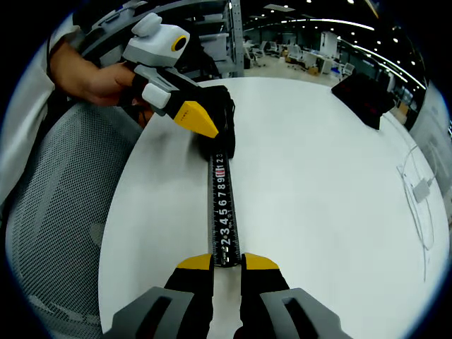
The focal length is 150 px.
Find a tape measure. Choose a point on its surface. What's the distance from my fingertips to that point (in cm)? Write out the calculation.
Where the fingertips would meet: pixel (232, 247), depth ≈ 12.5 cm
Tape measure: pixel (224, 236), depth ≈ 11.9 cm
Forward = object depth − fingertip depth = 11.9 − 12.5 = -0.6 cm
Right of the fingertips ≈ -0.7 cm
Down from the fingertips ≈ -1.4 cm
Total distance = √(forward² + right² + down²) = √((-0.6)² + (-0.7)² + (-1.4)²) = 1.7 cm
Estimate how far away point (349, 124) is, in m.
0.24
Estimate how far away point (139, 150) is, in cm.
23.4
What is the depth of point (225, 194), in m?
0.15
